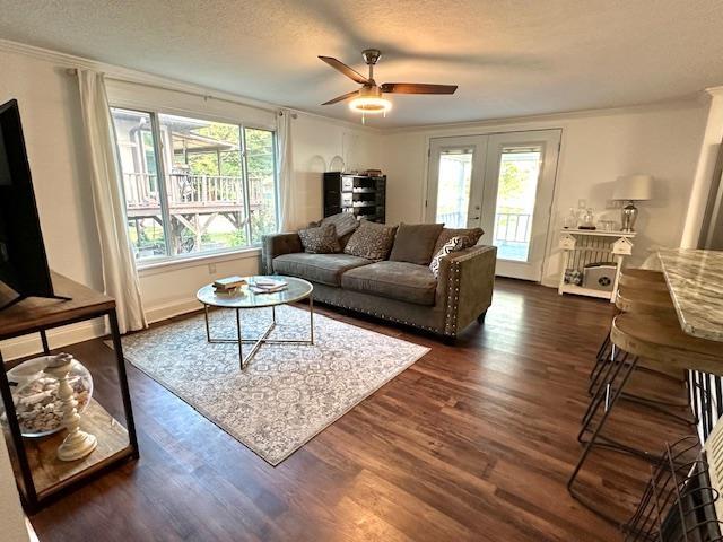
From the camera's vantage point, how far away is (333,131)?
524 cm

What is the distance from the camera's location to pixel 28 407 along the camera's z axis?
5.26ft

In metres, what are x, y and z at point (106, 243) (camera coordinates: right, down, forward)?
(-2.19, -0.24, 2.99)

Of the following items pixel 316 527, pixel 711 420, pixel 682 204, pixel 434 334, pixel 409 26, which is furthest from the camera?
pixel 682 204

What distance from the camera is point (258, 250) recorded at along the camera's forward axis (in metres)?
4.40

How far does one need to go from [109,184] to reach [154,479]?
248cm

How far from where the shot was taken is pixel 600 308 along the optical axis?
3.96 metres

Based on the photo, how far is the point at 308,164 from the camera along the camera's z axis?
4914 mm

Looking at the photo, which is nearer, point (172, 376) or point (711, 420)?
point (711, 420)

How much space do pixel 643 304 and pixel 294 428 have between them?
1846mm

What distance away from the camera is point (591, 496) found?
1.51 m

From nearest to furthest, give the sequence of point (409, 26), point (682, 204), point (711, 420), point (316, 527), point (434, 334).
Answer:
point (316, 527) → point (711, 420) → point (409, 26) → point (434, 334) → point (682, 204)

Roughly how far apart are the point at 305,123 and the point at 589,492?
4.74m

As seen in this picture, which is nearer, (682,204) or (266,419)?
(266,419)

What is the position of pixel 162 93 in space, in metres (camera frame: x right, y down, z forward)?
(-1.91, -1.71, 3.34)

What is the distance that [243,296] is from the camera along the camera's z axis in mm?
2656

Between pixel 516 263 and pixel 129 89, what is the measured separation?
5.13 metres

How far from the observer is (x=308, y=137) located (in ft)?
15.9

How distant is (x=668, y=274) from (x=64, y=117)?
410 cm

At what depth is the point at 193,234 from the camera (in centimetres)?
389

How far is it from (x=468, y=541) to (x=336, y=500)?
54cm

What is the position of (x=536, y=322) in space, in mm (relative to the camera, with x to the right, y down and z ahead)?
(1763, 519, 3518)

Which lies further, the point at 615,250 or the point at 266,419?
the point at 615,250
